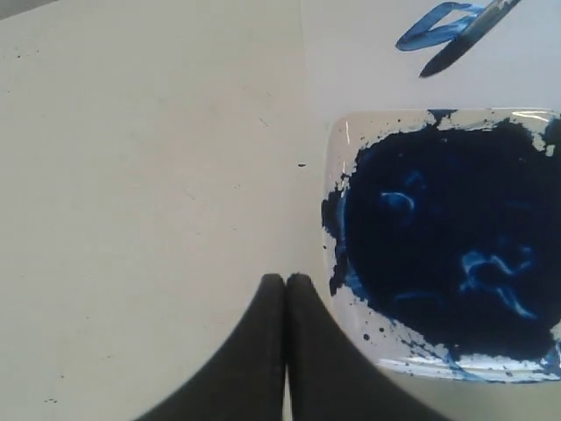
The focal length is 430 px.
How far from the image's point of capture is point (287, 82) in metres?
0.474

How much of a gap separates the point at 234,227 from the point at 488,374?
0.222 meters

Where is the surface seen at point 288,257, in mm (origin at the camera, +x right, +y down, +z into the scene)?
(8, 56, 364)

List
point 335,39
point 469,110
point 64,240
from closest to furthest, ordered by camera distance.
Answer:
point 64,240 < point 469,110 < point 335,39

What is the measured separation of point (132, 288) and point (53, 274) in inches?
2.72

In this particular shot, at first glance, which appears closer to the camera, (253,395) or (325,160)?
(253,395)

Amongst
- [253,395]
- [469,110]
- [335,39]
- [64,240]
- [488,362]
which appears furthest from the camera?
[335,39]

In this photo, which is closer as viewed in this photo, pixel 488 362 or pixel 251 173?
pixel 488 362

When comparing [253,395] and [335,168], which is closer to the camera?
[253,395]

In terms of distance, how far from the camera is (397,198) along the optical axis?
0.384m

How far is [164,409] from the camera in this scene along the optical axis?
61 mm

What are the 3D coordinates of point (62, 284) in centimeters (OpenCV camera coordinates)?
(-17.8, 7.6, 35.7)

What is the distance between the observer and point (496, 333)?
32.3 cm

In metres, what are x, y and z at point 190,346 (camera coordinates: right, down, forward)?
(-0.067, 0.117, 0.327)

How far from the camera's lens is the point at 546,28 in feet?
1.668

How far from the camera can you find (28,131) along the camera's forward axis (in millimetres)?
446

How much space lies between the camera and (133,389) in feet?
1.024

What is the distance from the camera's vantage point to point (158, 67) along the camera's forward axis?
491 millimetres

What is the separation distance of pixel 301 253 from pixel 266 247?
1.17 inches

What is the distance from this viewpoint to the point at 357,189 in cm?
38.9

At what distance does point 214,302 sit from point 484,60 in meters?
0.388

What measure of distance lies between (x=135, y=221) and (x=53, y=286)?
0.266 feet

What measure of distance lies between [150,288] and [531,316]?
0.972ft
